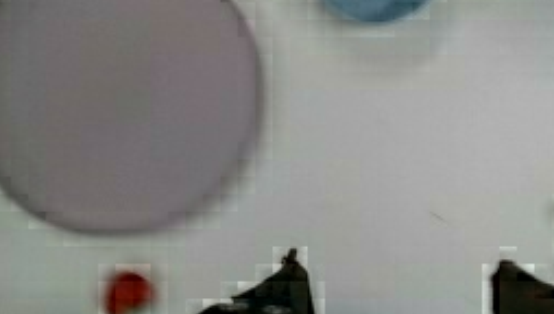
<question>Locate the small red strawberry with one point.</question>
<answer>(127, 295)</answer>
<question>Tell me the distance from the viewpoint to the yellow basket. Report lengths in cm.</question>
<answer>no yellow basket in this image</answer>
